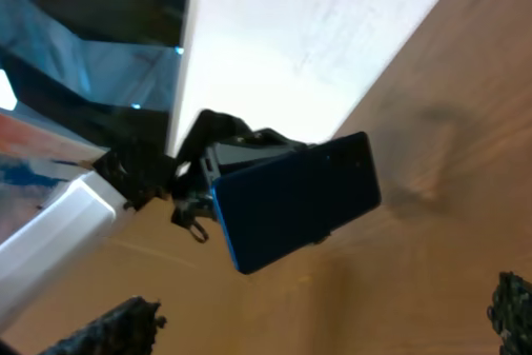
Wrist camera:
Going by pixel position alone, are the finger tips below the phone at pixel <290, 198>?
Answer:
yes
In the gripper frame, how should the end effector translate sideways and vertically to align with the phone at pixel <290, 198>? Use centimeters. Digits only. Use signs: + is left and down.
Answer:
+1.6, +4.7
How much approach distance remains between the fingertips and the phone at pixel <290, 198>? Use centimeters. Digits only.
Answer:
16.9
